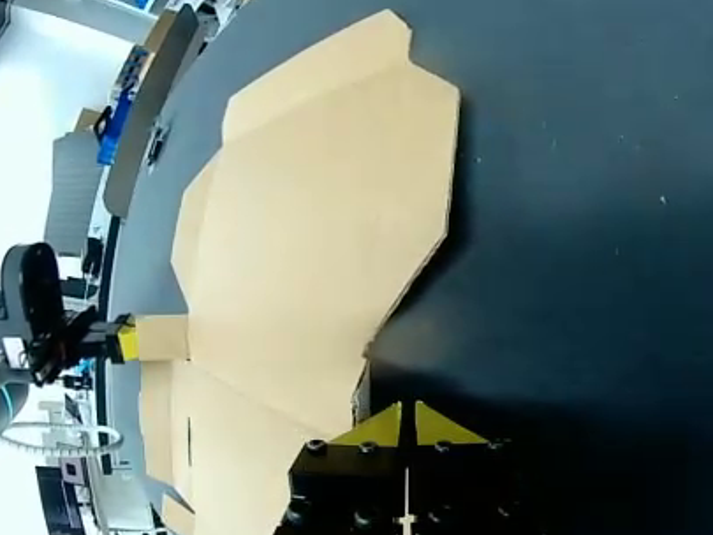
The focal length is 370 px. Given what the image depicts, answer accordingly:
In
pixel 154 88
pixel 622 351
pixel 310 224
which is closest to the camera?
pixel 622 351

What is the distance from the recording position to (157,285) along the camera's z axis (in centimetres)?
37.9

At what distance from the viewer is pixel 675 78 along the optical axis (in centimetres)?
7.3

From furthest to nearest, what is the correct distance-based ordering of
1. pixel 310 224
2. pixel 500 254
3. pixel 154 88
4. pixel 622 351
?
1. pixel 154 88
2. pixel 310 224
3. pixel 500 254
4. pixel 622 351

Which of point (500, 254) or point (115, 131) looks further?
point (115, 131)

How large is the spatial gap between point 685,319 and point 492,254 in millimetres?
64

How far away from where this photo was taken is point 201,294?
0.866 ft

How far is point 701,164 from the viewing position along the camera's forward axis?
0.220 ft

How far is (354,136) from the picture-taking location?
6.71 inches

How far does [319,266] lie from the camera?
169 mm

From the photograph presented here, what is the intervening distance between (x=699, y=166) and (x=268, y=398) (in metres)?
0.21

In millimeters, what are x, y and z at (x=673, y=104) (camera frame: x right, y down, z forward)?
(94, -52, 74)

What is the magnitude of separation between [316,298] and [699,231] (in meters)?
0.15

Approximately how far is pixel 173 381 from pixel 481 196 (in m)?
0.30

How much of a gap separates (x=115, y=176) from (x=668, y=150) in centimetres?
189.4

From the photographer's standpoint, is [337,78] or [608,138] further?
[337,78]

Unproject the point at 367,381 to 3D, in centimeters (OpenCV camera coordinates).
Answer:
(0.3, 4.4, 13.9)

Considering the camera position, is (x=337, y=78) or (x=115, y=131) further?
(x=115, y=131)

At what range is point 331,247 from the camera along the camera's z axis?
6.50 inches

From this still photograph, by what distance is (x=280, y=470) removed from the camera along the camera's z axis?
17.0cm

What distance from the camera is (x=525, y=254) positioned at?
104 millimetres

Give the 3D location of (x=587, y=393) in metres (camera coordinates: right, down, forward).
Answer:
(0.062, 0.035, 0.083)

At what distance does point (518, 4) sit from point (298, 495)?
19.0cm
